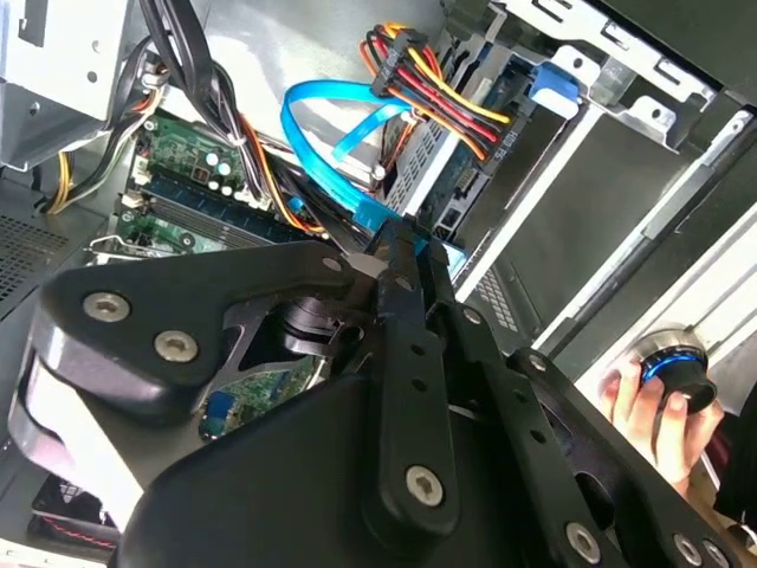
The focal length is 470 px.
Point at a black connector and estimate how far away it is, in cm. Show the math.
Position in the image: (408, 40)
Edges: (374, 92), (417, 32)
Apparent span = √((417 − 374)² + (92 − 32)²) = 74 px
Physical span ≈ 2.5 cm
Distance = focal length × physical span ÷ apparent span = 470 × 2.5 ÷ 74 = 15.9 cm
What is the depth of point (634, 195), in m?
0.214
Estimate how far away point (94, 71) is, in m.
0.152
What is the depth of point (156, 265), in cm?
8.2
